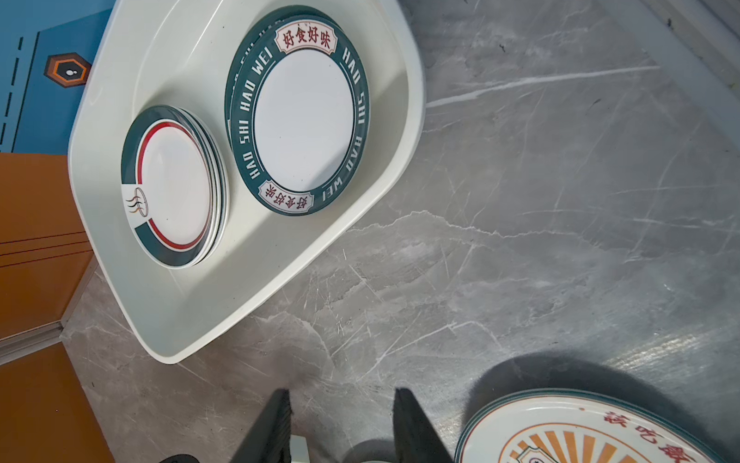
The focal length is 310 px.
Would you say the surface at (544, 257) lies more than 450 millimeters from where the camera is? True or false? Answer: false
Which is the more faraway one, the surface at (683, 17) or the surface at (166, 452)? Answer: the surface at (166, 452)
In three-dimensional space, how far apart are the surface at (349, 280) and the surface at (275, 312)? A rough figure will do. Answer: ~124 millimeters
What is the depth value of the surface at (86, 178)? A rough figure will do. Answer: ~406 millimeters
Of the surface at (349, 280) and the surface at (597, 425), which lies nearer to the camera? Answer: the surface at (597, 425)
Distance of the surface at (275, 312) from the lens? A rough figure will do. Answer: ~398 millimeters
